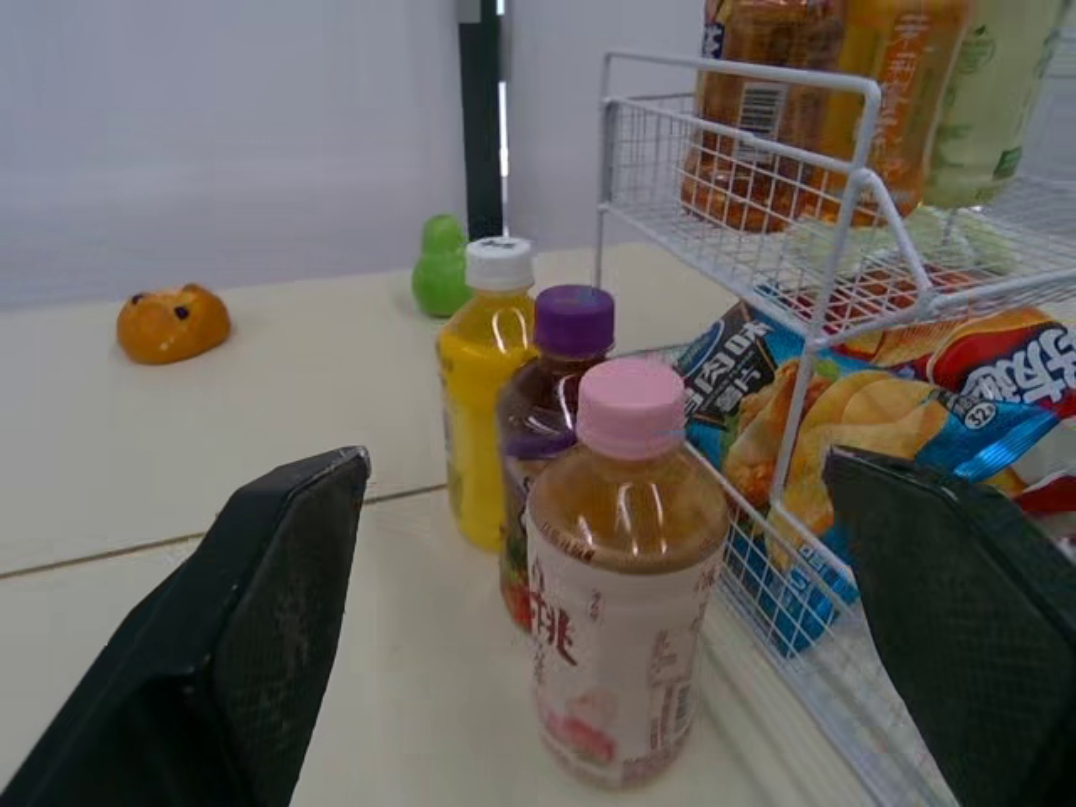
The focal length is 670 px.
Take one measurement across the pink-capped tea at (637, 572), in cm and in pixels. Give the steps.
True span ≈ 5.7 cm
Opposite edges: (530, 572), (717, 572)
Span in the image = 717 - 530 = 187 px
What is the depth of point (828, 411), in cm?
28.8
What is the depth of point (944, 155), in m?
0.330
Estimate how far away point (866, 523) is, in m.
0.090
